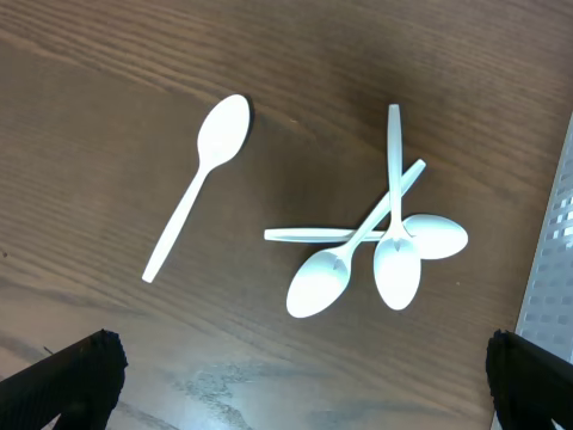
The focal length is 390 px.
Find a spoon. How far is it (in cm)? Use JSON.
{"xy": [222, 133], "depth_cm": 32.3}
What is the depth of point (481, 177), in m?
0.335
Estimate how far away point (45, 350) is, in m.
0.296
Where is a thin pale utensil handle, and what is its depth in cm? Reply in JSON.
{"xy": [413, 172], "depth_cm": 33.0}
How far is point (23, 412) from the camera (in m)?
0.064
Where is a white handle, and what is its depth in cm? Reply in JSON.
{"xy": [177, 220], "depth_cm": 31.9}
